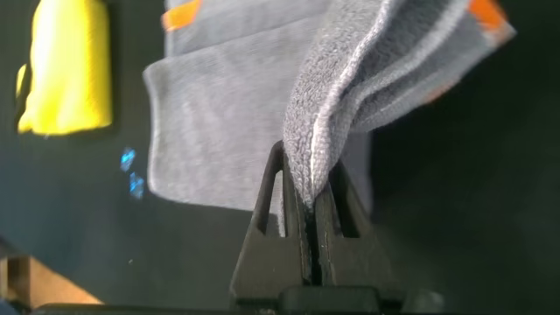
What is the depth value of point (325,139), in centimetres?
10.7 cm
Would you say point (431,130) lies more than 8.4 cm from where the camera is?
yes
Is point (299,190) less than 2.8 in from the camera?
no
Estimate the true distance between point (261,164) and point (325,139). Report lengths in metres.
0.135 m
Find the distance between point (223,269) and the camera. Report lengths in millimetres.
281 mm
